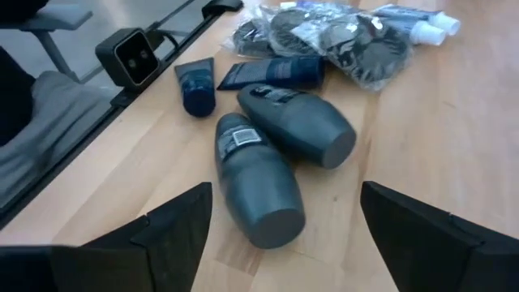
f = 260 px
Relative to the small tube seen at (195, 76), is the gripper on the right or the left in this photo?
1) left
2) right
2) right
If the camera-carrying gripper advances 10 in, do the fingertips stop short of the point even with the small tube?
1) No
2) Yes
1) No
Along the gripper's pointing axis, does a displacement of 4.2 in bring the fingertips beyond the plane level with the ribbed white cap seen at (446, 23)?
1) Yes
2) No
2) No
Direction check: does moving the small tube to the ribbed white cap seen at (446, 23) mean going left or right in the image?
1) right
2) left
1) right
